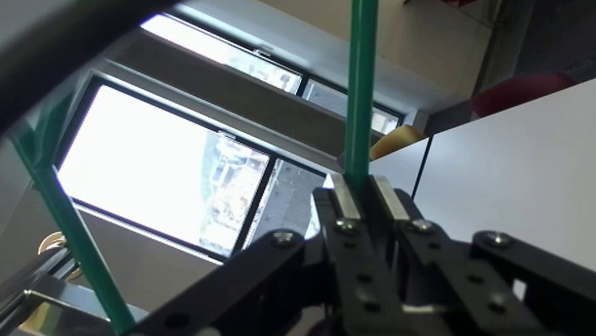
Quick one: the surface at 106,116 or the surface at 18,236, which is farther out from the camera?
the surface at 106,116

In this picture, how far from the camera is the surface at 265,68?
3.37 meters

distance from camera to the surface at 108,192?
3.15 meters

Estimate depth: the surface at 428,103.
3.16 meters

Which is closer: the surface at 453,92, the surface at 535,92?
the surface at 535,92

